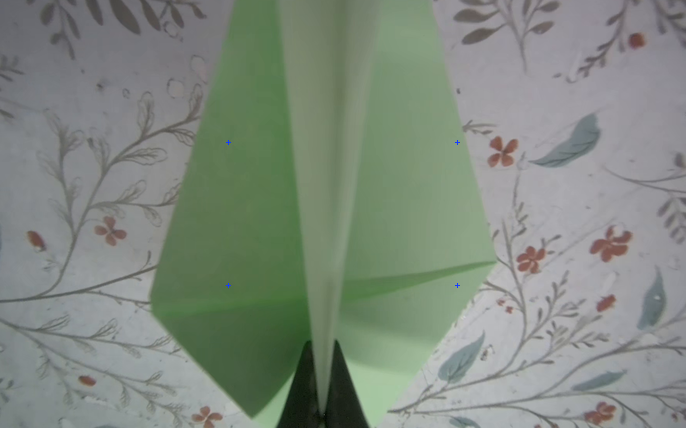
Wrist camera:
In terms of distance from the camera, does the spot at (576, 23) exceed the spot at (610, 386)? no
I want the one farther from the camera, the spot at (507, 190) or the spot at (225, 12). The spot at (507, 190), it's more distant.
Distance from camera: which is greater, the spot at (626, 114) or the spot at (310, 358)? Probably the spot at (626, 114).
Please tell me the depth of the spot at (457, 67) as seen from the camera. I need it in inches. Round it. I'd estimate 4 in.
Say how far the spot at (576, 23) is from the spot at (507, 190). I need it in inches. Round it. About 2 in apart.
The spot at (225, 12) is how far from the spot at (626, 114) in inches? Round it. It's about 6 in.
